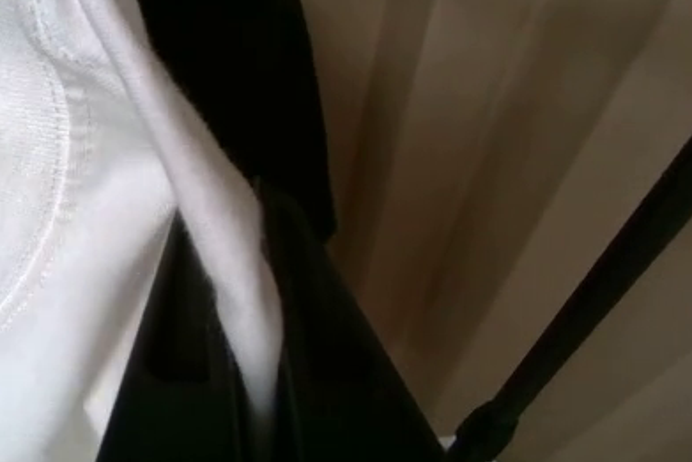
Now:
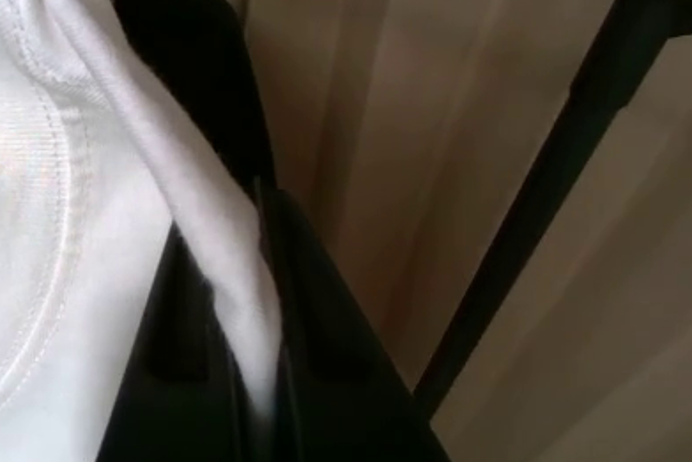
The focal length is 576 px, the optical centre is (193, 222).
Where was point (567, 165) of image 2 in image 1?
out of view
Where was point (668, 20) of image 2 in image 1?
out of view
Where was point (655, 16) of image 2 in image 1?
out of view
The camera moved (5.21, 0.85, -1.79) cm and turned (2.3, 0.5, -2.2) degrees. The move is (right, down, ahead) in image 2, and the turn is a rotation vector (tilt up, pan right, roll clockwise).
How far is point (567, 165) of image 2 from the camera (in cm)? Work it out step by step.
Match in image 1: out of view, so can't triangulate
Depth ≈ 25.2 cm
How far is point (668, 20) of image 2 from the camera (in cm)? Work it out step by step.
Match in image 1: out of view, so can't triangulate
Depth ≈ 20.2 cm
